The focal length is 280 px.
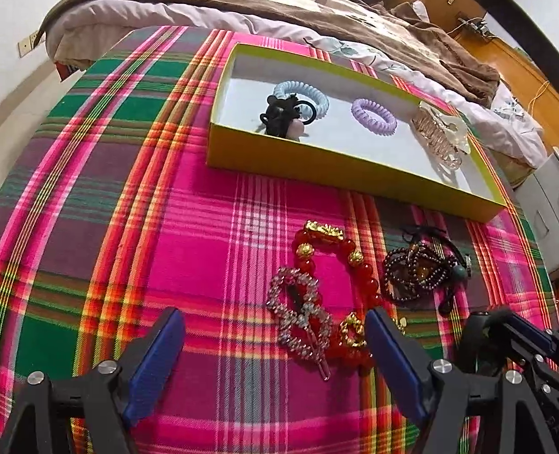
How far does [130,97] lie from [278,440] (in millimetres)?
262

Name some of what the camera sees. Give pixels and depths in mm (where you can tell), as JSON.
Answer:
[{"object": "red-and-gold bead bracelet", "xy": [333, 270]}, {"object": "sparkly rhinestone hair clip", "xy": [301, 321], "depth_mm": 124}]

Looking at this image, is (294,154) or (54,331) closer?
(54,331)

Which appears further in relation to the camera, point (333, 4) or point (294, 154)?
point (333, 4)

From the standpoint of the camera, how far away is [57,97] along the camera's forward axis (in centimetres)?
85.4

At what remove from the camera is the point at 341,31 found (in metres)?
0.61

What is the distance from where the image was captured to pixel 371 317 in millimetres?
107

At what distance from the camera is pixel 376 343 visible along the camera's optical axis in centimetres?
9.9

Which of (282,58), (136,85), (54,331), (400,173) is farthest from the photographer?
(282,58)

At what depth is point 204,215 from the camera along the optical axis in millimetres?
152

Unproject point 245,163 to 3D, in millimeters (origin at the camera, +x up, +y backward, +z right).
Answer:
(40, -169, -21)

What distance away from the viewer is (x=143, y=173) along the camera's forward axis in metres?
0.16

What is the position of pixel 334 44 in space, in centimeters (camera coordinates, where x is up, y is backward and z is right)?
(44.9, -55.9, 13.5)

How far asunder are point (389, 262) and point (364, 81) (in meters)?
0.21

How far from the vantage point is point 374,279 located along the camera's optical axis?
0.15 m

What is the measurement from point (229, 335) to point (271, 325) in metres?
0.02

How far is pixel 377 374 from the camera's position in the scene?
12.7 cm

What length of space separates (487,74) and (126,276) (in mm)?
1592
